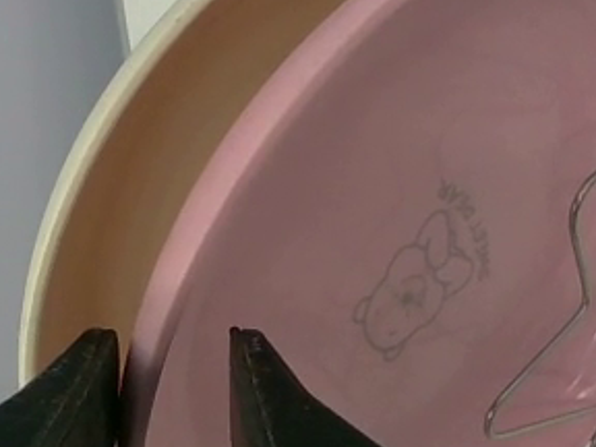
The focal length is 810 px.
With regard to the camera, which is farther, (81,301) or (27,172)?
(27,172)

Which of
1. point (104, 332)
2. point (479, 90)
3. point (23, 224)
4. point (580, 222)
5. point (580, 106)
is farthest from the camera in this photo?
point (23, 224)

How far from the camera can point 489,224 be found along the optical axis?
20.3 centimetres

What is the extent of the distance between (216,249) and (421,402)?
10.4 cm

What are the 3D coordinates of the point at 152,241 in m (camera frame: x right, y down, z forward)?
(-0.028, 0.003, 0.155)

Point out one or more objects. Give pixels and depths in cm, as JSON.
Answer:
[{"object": "cream plate", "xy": [158, 139], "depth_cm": 15.0}, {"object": "pink plate", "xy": [468, 160], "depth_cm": 18.9}]

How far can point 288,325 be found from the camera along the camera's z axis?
0.167m

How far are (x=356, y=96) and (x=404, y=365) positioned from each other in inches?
3.06

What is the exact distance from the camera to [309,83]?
13.2 centimetres

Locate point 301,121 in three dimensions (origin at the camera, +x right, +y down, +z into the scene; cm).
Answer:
(0.0, -1.7, 13.8)

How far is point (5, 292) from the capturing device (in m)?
0.392

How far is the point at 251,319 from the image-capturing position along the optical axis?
0.516ft

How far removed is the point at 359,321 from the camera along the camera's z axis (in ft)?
0.609

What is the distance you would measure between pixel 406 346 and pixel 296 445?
0.116m

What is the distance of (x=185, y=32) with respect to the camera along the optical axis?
0.146 meters

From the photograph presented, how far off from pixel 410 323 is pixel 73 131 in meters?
0.279

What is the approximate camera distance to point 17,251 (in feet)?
1.307

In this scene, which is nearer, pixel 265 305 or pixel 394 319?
pixel 265 305
